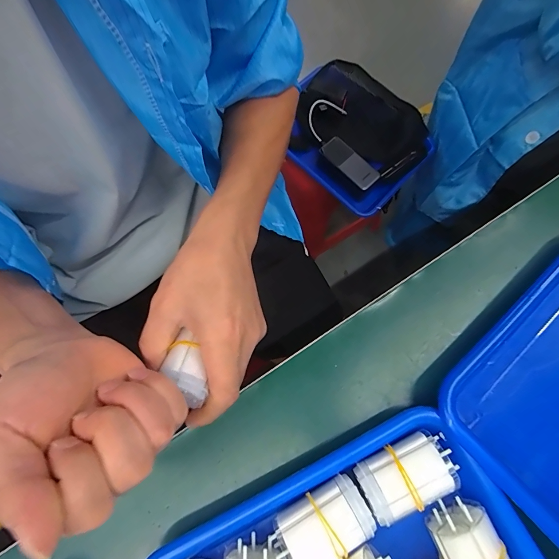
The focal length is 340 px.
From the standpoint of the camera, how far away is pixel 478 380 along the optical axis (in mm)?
268

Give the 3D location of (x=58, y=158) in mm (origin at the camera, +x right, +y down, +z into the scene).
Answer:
(-179, -98, 272)

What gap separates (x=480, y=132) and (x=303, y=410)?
2.043ft

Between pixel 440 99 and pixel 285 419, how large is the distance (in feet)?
2.50

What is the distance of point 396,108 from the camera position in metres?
0.73

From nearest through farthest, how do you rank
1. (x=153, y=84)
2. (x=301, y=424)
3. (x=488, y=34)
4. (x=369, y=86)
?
1. (x=153, y=84)
2. (x=301, y=424)
3. (x=488, y=34)
4. (x=369, y=86)

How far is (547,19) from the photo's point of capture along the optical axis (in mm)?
467

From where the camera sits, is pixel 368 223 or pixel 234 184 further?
pixel 368 223

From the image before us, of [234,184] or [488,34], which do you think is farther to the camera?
[488,34]

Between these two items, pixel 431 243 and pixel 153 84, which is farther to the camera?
pixel 431 243

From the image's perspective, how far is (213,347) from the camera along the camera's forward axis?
8.86 inches

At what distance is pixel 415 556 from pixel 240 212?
0.28m

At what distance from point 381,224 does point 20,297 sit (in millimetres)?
1013

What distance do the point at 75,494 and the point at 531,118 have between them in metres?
0.76

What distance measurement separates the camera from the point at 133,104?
241mm

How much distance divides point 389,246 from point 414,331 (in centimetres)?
85.2

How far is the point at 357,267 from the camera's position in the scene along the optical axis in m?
1.06

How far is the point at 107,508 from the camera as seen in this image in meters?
0.16

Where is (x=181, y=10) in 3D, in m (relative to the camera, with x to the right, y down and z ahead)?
(-0.067, -0.183, 0.228)

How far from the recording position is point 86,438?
176 mm

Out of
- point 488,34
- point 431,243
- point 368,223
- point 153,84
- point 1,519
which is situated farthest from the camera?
point 368,223

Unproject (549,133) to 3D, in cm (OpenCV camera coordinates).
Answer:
(44.4, -24.1, 55.3)

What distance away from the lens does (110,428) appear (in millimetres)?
176
